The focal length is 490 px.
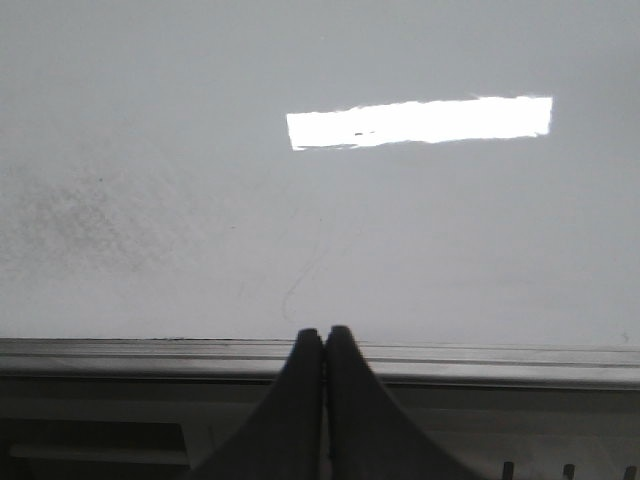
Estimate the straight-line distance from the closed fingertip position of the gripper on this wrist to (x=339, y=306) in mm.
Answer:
166

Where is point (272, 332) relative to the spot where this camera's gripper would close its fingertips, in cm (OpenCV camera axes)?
(-3.1, 2.8, 16.6)

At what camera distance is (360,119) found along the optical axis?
1.024ft

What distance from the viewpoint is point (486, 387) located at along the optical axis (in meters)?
0.258

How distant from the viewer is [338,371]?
9.0 centimetres

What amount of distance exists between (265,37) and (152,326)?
20.5cm

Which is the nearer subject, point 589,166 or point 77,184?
point 589,166

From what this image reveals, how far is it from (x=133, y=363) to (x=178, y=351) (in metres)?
0.027

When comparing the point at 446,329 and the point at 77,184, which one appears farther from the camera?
the point at 77,184

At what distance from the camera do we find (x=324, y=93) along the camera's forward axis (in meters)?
0.321

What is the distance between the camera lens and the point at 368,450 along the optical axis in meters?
0.067

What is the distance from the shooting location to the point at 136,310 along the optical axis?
11.79 inches

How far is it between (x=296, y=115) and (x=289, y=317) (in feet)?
0.428

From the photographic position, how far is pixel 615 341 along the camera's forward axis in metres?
0.257

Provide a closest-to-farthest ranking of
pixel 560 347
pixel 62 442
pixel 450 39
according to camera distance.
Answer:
pixel 560 347 < pixel 450 39 < pixel 62 442

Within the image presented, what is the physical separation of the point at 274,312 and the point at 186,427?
127 mm

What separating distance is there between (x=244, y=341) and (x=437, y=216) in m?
0.134

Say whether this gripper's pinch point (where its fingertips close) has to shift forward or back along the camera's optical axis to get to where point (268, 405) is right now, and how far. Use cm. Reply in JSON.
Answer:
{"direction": "back", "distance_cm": 3.7}

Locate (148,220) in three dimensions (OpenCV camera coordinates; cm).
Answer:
(-11.3, -0.6, 31.5)

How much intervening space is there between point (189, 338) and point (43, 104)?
0.203 m

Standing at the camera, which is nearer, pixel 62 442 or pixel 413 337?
pixel 413 337

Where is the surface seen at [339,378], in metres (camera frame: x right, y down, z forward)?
(0.003, 0.027, 0.088)

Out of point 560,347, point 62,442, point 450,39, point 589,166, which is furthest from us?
point 62,442

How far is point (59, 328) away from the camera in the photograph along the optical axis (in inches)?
11.94

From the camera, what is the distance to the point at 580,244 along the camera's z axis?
272mm

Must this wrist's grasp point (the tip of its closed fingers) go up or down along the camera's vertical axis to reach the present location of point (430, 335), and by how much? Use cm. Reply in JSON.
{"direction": "down", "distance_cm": 2.7}

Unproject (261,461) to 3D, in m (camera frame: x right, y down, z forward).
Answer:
(-0.008, 0.030, 0.065)
